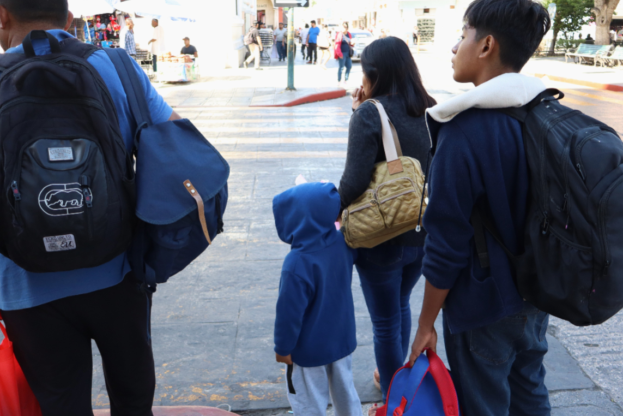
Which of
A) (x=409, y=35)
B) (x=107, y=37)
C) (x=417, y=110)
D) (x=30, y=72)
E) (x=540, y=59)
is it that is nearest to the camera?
(x=30, y=72)

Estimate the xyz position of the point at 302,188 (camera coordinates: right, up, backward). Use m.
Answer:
(-0.04, 0.08, -2.33)

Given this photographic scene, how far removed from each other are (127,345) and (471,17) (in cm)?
158

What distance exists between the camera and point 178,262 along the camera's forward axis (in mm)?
1890

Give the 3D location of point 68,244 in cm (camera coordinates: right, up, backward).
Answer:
(-69, -10, -157)

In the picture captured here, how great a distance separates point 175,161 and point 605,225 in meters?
1.27

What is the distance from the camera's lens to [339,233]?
95.3 inches

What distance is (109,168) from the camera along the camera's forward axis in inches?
64.5

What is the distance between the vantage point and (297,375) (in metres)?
2.35

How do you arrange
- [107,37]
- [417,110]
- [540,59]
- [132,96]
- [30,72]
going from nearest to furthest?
1. [30,72]
2. [132,96]
3. [417,110]
4. [107,37]
5. [540,59]

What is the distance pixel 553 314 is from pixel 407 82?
129 cm

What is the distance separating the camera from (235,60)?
2358 cm

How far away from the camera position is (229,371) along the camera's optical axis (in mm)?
3106

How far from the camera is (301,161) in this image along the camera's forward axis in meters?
7.74

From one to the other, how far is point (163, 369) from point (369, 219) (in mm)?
1549

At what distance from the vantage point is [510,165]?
167cm

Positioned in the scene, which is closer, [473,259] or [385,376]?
[473,259]

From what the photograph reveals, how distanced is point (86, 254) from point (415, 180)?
1371 millimetres

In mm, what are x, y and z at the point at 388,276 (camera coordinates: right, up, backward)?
(353, -314, -2594)

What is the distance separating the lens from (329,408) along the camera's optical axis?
9.50ft

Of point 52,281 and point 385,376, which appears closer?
point 52,281

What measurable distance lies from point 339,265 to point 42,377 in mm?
1182

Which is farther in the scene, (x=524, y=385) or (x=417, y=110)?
(x=417, y=110)
